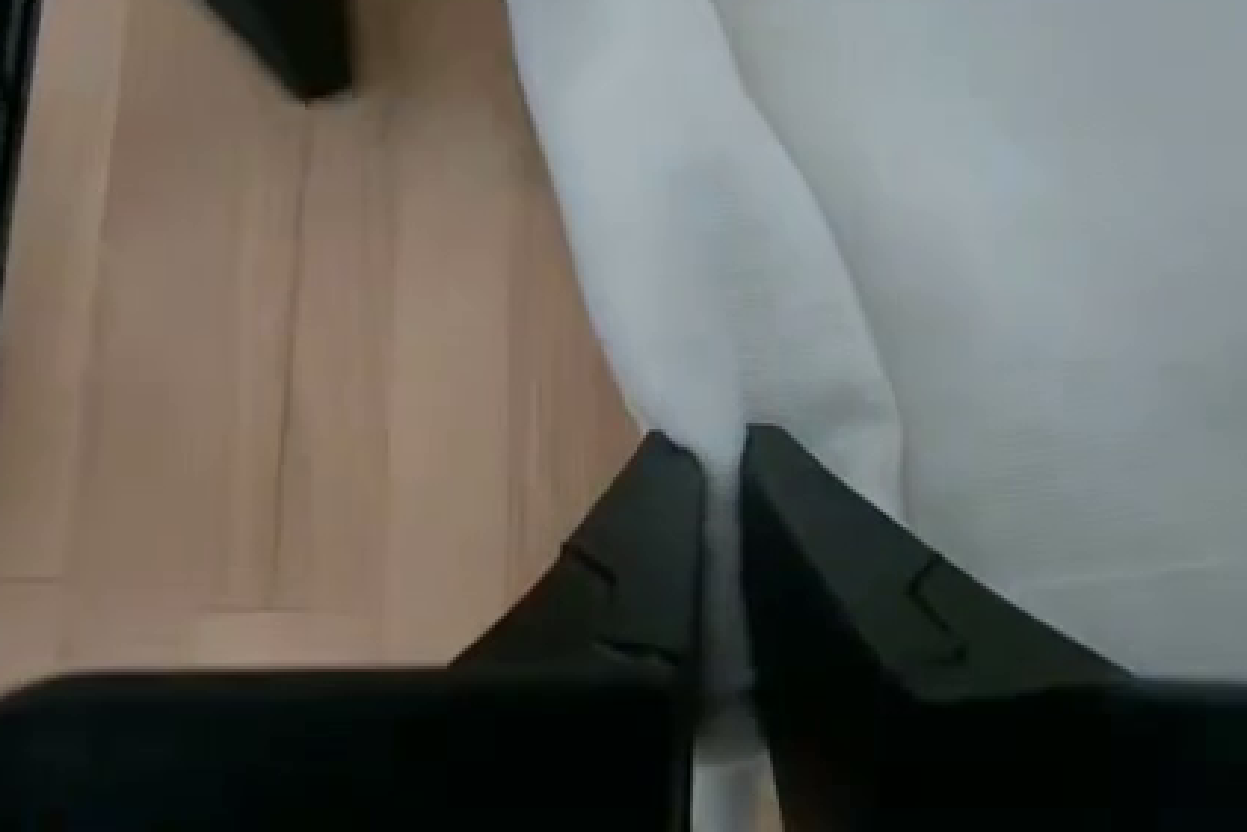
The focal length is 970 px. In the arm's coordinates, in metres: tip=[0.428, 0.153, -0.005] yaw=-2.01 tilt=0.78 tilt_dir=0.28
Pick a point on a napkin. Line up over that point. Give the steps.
Napkin: at (792, 407)
Where the gripper would land: (744, 466)
Gap right in the picture ≈ 0.006 m
Gap up in the picture ≈ 0.006 m
Picture right, in the arm's axes = (cos(yaw), sin(yaw)) = (cos(-2.01), sin(-2.01)) = (-0.425, -0.905)
Picture up, in the arm's axes = (-sin(yaw), cos(yaw)) = (0.905, -0.425)
Move = gap right × picture right + gap up × picture up = 0.006 × (-0.425, -0.905) + 0.006 × (0.905, -0.425) = (0.003, -0.008) m
Goal = tip + move = (0.428, 0.153) + (0.003, -0.008) = (0.431, 0.145) m
Distance to move = √(0.003² + (-0.008)²) = 0.009 m
Already lined up (within 0.02 m)? 0.009 < 0.02, so yes
